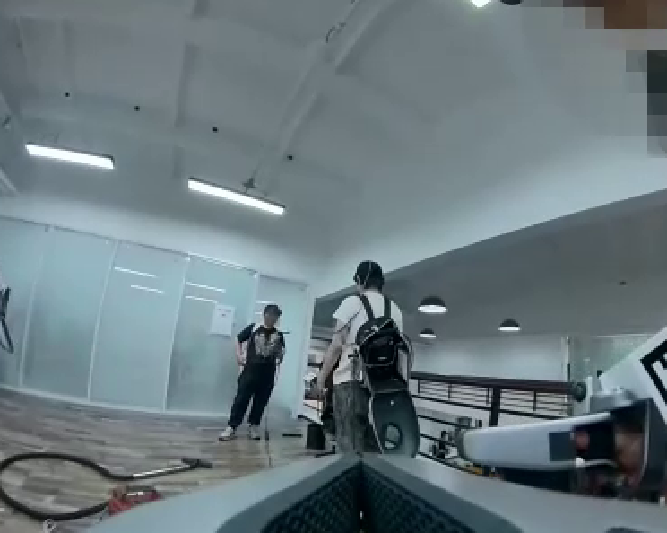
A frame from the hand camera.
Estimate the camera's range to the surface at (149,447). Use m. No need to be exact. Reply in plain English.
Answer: About 2.0 m from the camera.
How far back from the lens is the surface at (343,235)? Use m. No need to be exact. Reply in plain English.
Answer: It's 4.7 m away.
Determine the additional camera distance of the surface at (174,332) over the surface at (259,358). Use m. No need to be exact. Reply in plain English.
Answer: Depth difference is 0.6 m.
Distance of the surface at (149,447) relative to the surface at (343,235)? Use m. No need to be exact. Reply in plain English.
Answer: I'd say 4.0 m.
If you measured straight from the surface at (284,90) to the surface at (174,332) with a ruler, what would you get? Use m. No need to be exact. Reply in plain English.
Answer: About 3.6 m, straight-line.
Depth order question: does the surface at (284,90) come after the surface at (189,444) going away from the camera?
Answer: yes
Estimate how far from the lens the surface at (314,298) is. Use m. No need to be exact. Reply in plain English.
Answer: Looks like 5.0 m.
